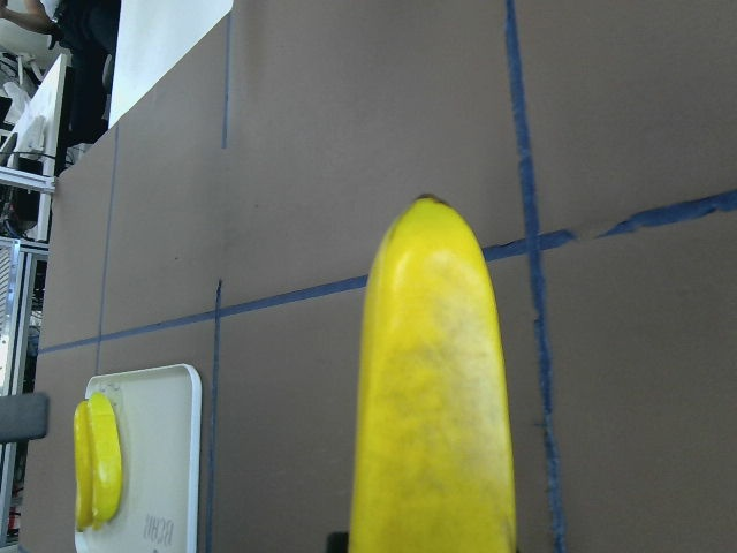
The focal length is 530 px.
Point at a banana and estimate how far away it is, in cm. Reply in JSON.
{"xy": [433, 478], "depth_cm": 11.0}
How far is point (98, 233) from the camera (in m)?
0.978
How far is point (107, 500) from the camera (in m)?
0.721
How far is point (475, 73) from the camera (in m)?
0.391
